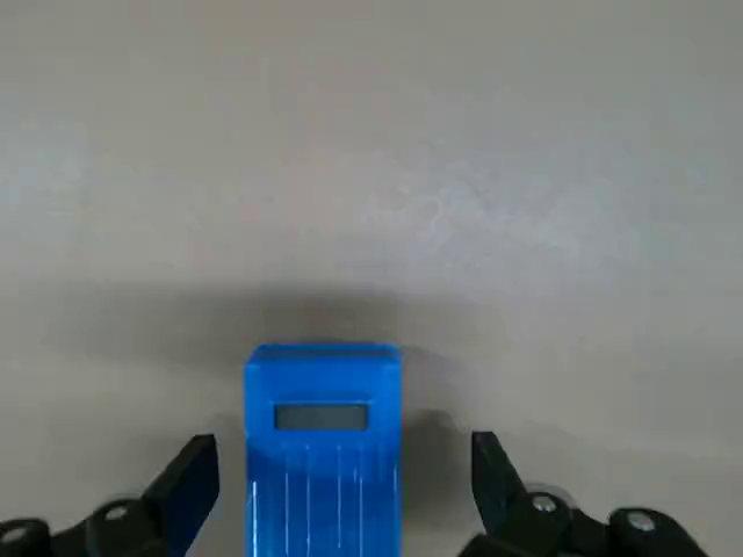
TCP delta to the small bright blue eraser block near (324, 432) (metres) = left: 0.01, then up: 0.01, then back: 0.01
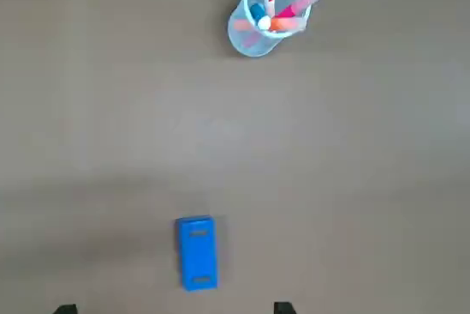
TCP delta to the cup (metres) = right: 0.09, then up: 0.22, then forward: 0.30
